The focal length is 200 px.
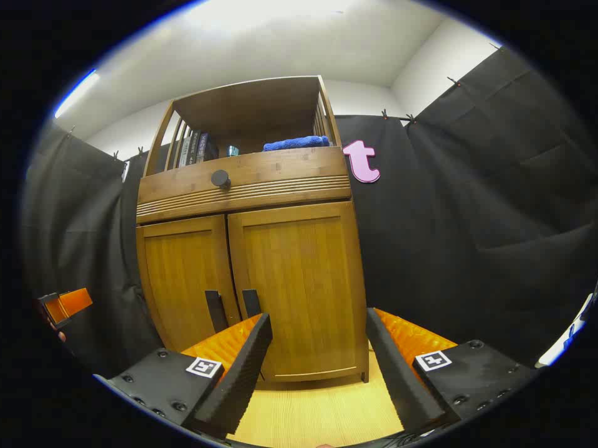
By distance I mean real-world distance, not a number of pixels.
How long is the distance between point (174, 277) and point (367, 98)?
197.0 centimetres

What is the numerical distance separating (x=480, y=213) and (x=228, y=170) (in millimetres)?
1018

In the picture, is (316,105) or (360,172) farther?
(360,172)

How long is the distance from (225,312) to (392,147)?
1.35 m

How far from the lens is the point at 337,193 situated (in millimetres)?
425

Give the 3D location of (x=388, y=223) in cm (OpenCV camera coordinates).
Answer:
(50.0, -0.8, 103.9)

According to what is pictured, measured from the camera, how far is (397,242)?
1015 mm

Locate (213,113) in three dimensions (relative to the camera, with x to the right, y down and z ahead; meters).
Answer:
(-0.386, -0.557, 0.700)

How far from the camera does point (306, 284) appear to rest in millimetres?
402

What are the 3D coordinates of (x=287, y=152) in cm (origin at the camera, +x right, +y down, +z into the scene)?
(-3.0, -19.7, 45.4)

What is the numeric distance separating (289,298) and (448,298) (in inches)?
35.84

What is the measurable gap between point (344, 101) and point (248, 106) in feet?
3.56

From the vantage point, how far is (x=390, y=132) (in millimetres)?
1154

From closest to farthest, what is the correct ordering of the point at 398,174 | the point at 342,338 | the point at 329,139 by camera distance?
the point at 342,338 → the point at 329,139 → the point at 398,174

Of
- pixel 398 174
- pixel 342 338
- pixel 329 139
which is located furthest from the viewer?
pixel 398 174

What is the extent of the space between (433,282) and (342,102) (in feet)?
5.43

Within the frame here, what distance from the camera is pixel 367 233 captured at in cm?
103.3

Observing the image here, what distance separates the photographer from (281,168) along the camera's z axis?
444mm

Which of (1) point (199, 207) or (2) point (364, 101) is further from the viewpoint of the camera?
(2) point (364, 101)

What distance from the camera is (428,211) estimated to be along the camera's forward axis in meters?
0.95

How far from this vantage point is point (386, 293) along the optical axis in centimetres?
97.0

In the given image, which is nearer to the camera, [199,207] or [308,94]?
[199,207]

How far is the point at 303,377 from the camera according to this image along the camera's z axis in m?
0.38
